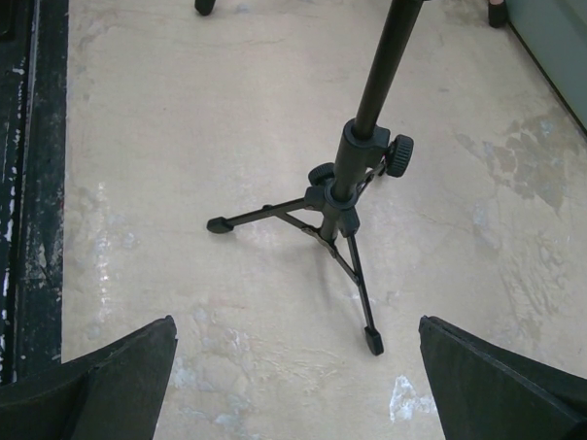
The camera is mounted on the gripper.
Can you measure the surface at <121, 276> to the surface at <413, 298>? (in inches)
9.3 inches
Can you measure the surface at <92, 339> to the surface at <330, 273>? (in inches)
7.5 inches
Can you measure the surface at <573, 96> to the surface at <130, 404>? (in inches)
18.6 inches
